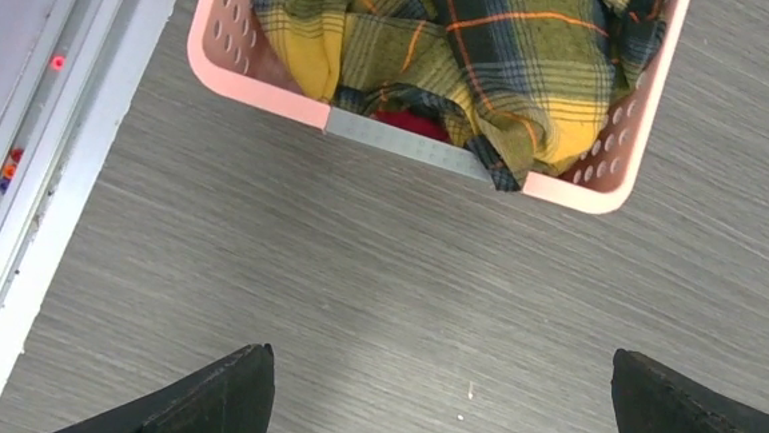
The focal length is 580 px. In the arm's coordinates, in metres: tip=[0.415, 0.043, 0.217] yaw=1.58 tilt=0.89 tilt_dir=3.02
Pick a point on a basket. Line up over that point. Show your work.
Basket: pixel (220, 38)
Going straight down, the gripper lands at: (393, 326)
Gap right in the image ≈ -0.082 m
Gap up in the image ≈ 0.134 m
Image right, in the arm's axes = (cos(yaw), sin(yaw)) = (cos(1.58), sin(1.58)) = (-0.009, 1.000)
Image up, in the arm's axes = (-sin(yaw), cos(yaw)) = (-1.000, -0.009)
Move = gap right * image right + gap up * image up = -0.082 * (-0.009, 1.000) + 0.134 * (-1.000, -0.009) = (-0.133, -0.083) m
New position = tip + move = (0.415, 0.043) + (-0.133, -0.083) = (0.282, -0.040) m
Length of the move = sqrt((-0.133)^2 + (-0.083)^2) = 0.157 m
Lined up before moving (within 0.02 m)? 0.157 >= 0.02, so no
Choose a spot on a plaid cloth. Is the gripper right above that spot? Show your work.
Plaid cloth: pixel (503, 51)
Going straight down, the gripper lands at: (393, 326)
Gap right in the image ≈ 0.043 m
Gap up in the image ≈ 0.126 m
Image right, in the arm's axes = (cos(yaw), sin(yaw)) = (cos(1.58), sin(1.58)) = (-0.009, 1.000)
Image up, in the arm's axes = (-sin(yaw), cos(yaw)) = (-1.000, -0.009)
Move = gap right * image right + gap up * image up = 0.043 * (-0.009, 1.000) + 0.126 * (-1.000, -0.009) = (-0.126, 0.042) m
New position = tip + move = (0.415, 0.043) + (-0.126, 0.042) = (0.289, 0.085) m
Length of the move = sqrt((-0.126)^2 + 0.042^2) = 0.133 m
Lined up (within 0.02 m)? 0.133 >= 0.02, so no
